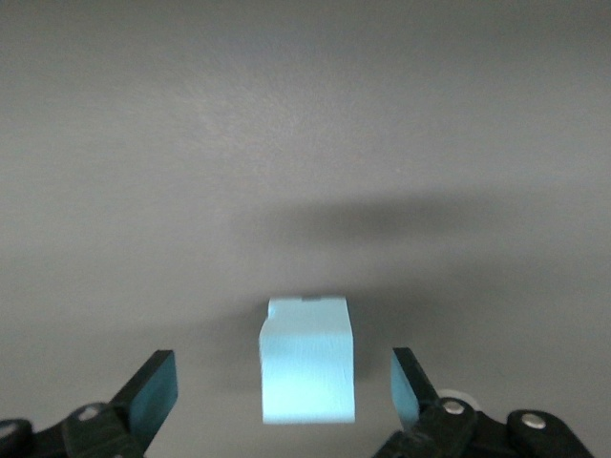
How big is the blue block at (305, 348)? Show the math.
Physical size ≈ 8.1 cm
Edges: (305, 299), (307, 421)
Apparent size = √((307 - 305)² + (421 - 299)²) = 122 px
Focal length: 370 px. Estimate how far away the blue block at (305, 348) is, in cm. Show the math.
Distance = focal length × physical size / apparent size = 370 × 8.1 / 122 = 24.6 cm
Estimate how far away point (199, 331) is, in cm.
28.6
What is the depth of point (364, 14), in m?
0.248
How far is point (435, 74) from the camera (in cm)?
25.4
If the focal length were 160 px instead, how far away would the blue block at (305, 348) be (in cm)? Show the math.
Distance = focal length × physical size / apparent size = 160 × 8.1 / 122 = 10.6 cm
